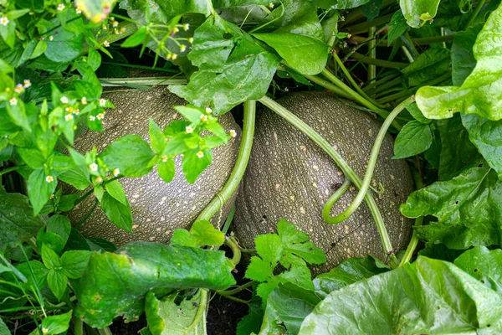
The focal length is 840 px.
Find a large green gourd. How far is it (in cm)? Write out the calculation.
Location: (317, 177)
Endpoints: (253, 144), (411, 226)
Apparent size = √((411 − 253)² + (226 − 144)²) = 178 px
Physical size ≈ 28.8 cm
Depth = focal length × physical size / apparent size = 840 × 28.8 / 178 = 135.9 cm
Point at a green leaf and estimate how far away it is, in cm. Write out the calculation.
Location: (145, 277)
Endpoints: (80, 294), (226, 259)
Apparent size = √((226 − 80)² + (294 − 259)²) = 150 px
Physical size ≈ 19.5 cm
Depth = focal length × physical size / apparent size = 840 × 19.5 / 150 = 109.2 cm
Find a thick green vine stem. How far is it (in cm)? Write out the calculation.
Location: (343, 168)
Endpoints: (266, 96), (396, 265)
Apparent size = √((396 − 266)² + (265 − 96)²) = 213 px
Physical size ≈ 33.8 cm
Depth = focal length × physical size / apparent size = 840 × 33.8 / 213 = 133.3 cm
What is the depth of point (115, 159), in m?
1.004
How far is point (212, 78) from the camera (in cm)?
123.1
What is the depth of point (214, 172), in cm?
131.7
